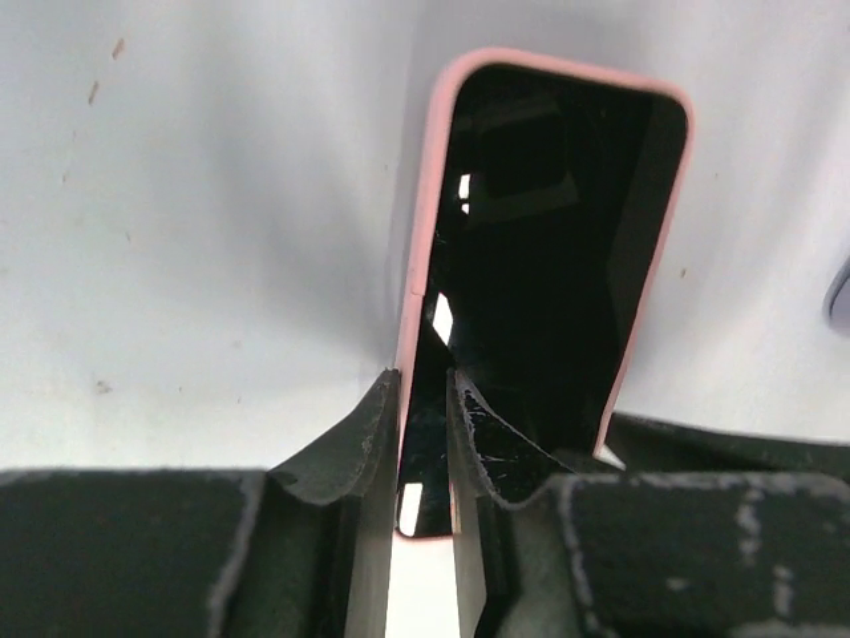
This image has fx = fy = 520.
Input: What is the lateral distance, with direction, from the gripper tips to the salmon-pink phone case seen at (453,79)?
Output: Right by 0.009 m.
Input: Along the approach vector, what's the offset from the TCP to the salmon-pink phone case seen at (453,79)?
Output: Around 0.045 m.
